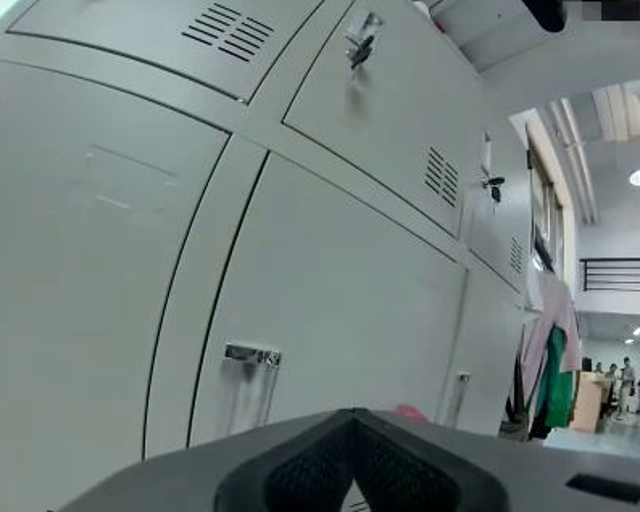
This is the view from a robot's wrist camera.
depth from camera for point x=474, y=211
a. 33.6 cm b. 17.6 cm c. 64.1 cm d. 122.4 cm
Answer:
a
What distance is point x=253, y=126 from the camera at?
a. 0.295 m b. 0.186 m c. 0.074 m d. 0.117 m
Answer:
b
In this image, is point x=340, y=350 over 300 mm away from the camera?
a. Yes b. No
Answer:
b
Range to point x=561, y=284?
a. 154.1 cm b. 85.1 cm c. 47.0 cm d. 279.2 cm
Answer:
b
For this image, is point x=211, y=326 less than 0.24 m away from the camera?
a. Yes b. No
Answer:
a
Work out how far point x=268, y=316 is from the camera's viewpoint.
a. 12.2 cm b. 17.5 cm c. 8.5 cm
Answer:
b
